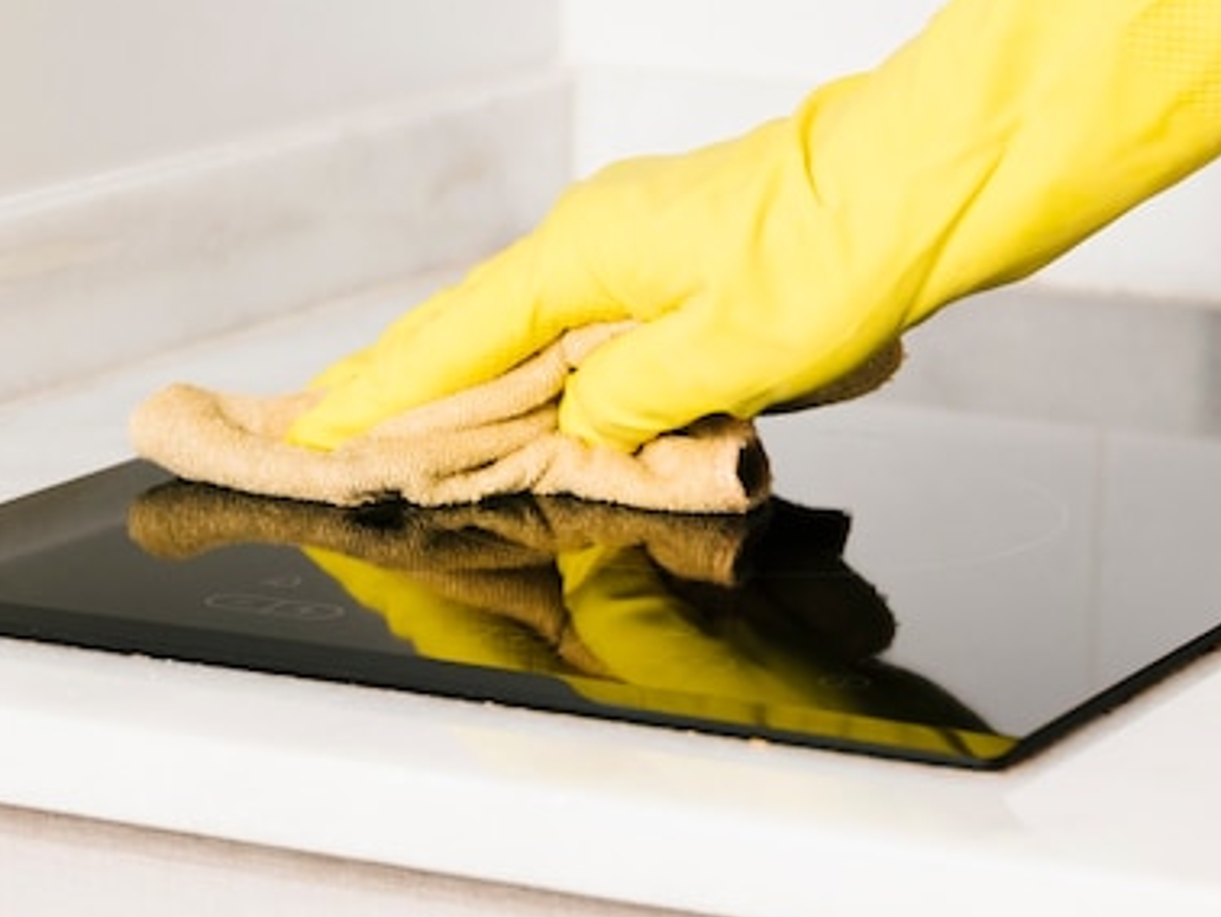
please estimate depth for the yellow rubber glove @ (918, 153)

106.1 centimetres

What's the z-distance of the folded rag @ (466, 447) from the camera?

112.3 centimetres

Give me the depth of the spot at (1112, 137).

104.5 centimetres

